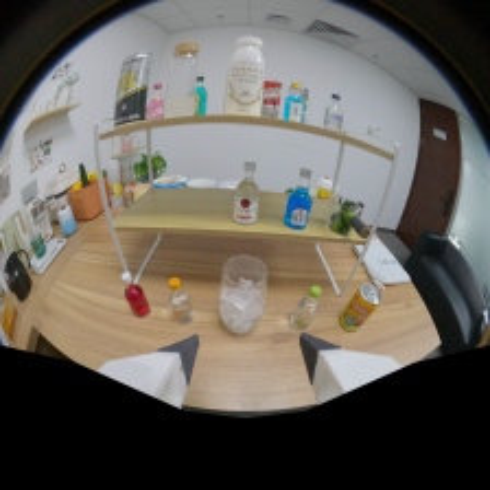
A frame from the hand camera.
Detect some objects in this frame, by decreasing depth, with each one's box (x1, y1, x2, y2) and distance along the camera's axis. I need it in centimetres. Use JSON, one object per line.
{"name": "glass jar", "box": [120, 162, 136, 186], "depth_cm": 62.6}
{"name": "two-tier shelf rack", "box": [94, 116, 400, 295], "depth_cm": 34.0}
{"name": "clear glass with ice", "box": [219, 256, 267, 335], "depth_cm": 31.4}
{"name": "blue liquor bottle", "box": [284, 168, 313, 230], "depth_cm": 28.5}
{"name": "clear liquor bottle", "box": [291, 287, 322, 330], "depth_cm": 28.4}
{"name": "clear liquor bottle", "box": [168, 278, 192, 324], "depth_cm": 28.4}
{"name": "red liquid bottle", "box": [122, 273, 151, 317], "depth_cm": 28.3}
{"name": "white bottle", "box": [324, 94, 343, 131], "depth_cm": 27.9}
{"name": "clear liquor bottle", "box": [234, 162, 260, 223], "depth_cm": 27.7}
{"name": "blue liquor bottle", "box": [284, 83, 304, 122], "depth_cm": 27.6}
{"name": "yellow drink can", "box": [339, 282, 381, 332], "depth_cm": 27.2}
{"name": "blue liquor bottle", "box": [195, 77, 208, 116], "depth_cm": 26.6}

